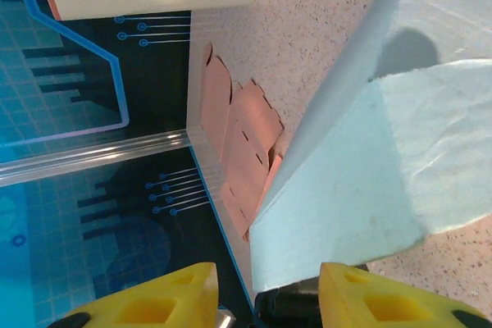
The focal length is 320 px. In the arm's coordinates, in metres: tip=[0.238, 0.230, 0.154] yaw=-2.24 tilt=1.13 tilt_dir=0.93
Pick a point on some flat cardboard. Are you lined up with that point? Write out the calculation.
Flat cardboard: at (242, 149)
Going straight down, the gripper lands: right of the picture
Error right in the picture ≈ -0.349 m
Error up in the picture ≈ -0.136 m
Picture right, in the arm's axes = (cos(yaw), sin(yaw)) = (cos(-2.24), sin(-2.24)) = (-0.620, -0.784)
Picture up, in the arm's axes = (-sin(yaw), cos(yaw)) = (0.784, -0.620)
Move = error right × picture right + error up × picture up = -0.349 × (-0.620, -0.784) + (-0.136) × (0.784, -0.620) = (0.110, 0.358) m
New position = tip + move = (0.238, 0.230) + (0.110, 0.358) = (0.348, 0.588) m
Length of the move = √(0.110² + 0.358²) = 0.375 m
Lined up (within 0.02 m)? 0.375 ≥ 0.02, so no
